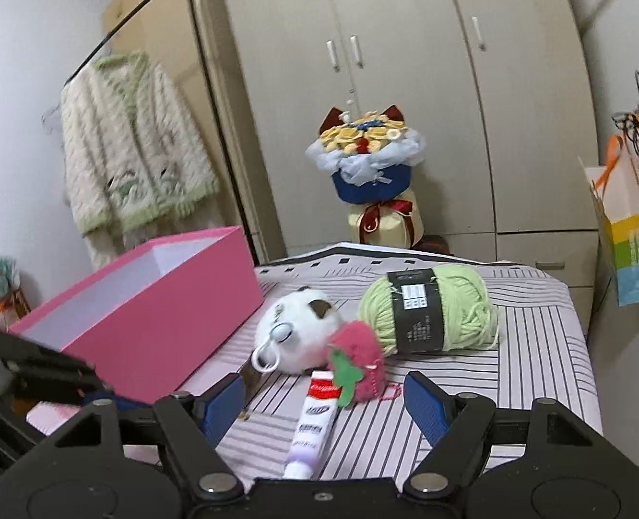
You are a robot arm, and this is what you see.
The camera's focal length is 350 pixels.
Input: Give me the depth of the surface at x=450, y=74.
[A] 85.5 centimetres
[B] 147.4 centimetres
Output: A
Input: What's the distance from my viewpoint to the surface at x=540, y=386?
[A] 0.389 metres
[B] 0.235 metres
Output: B
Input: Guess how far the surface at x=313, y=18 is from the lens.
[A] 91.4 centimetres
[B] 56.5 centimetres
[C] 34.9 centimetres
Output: A
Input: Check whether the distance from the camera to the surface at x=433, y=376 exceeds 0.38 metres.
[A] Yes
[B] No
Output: B
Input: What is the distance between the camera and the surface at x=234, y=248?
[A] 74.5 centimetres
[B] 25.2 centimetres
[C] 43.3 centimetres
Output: C
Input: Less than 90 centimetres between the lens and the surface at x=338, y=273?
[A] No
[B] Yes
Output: B
